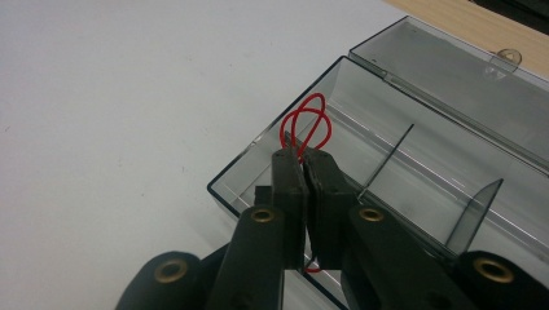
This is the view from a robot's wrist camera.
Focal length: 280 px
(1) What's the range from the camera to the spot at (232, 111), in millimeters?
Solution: I'd estimate 217 millimeters.
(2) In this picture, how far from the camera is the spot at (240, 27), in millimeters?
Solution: Roughly 261 millimeters from the viewpoint.
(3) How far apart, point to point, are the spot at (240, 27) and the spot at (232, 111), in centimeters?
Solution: That's roughly 9.6 centimeters.
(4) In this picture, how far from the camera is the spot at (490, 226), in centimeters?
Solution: Estimated at 17.6 centimeters.
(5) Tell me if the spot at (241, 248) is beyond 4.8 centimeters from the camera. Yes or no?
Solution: yes
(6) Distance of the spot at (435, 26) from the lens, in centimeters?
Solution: About 26.5 centimeters from the camera.
